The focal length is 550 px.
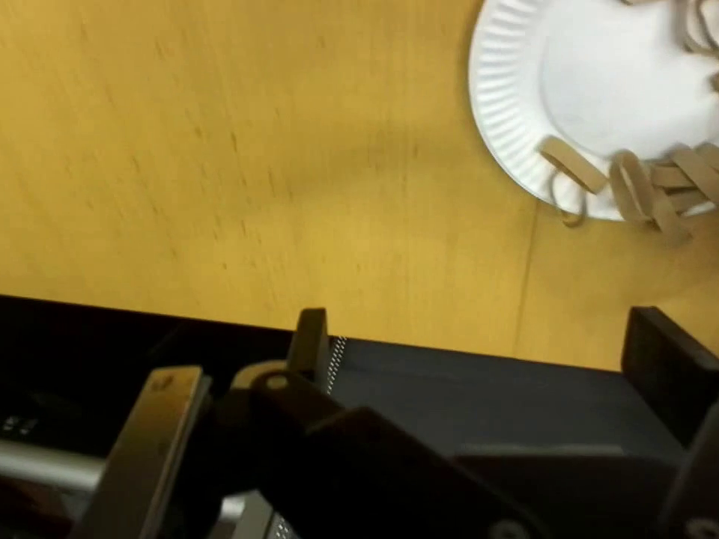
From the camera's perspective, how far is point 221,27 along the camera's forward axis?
39.8cm

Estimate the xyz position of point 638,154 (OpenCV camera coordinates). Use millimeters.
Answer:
(196, -81, 379)

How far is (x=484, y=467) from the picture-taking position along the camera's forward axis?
0.295 ft

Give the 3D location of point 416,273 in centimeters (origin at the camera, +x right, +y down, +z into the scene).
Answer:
(5.4, 0.4, 51.5)

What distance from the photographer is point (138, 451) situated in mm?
94

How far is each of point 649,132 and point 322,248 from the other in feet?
0.950

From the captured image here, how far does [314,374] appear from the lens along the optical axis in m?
0.126

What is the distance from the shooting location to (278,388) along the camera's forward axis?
0.371ft

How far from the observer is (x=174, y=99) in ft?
1.477

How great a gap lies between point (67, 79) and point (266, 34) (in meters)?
0.189

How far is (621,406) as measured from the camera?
0.547 m

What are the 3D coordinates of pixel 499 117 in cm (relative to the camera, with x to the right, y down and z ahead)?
(9.8, -10.7, 38.1)

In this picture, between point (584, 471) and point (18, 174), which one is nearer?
point (584, 471)

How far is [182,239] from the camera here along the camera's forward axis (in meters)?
0.564

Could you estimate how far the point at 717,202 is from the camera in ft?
1.198

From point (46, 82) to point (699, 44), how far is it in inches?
19.26

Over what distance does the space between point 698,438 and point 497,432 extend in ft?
1.633

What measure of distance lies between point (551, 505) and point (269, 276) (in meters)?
0.502

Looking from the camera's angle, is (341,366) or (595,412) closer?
(595,412)

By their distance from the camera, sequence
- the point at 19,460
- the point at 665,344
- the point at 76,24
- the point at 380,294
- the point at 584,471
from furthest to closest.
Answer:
the point at 19,460
the point at 380,294
the point at 76,24
the point at 665,344
the point at 584,471

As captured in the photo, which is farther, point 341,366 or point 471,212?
point 341,366

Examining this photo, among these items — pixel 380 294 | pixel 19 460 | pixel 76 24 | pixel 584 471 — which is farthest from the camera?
pixel 19 460

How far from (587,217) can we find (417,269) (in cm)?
15.7
